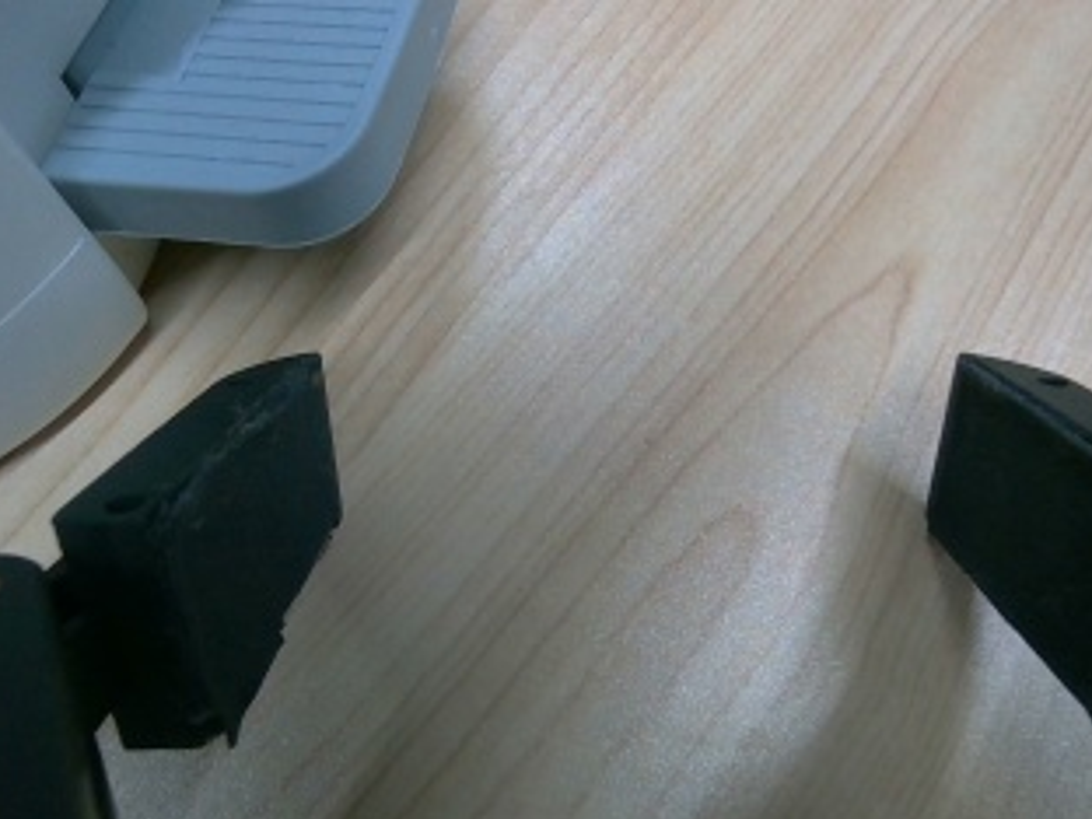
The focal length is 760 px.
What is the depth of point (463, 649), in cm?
9.5
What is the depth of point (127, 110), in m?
0.091
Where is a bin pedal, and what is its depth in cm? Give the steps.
Pixel: (236, 120)
Endpoints: (64, 124), (414, 124)
Size in the image = 414 − 64 = 350 px
Real size ≈ 4.2 cm
Depth = focal length × real size ÷ size in the image = 760 × 4.2 ÷ 350 = 9.1 cm
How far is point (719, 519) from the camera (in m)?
0.103
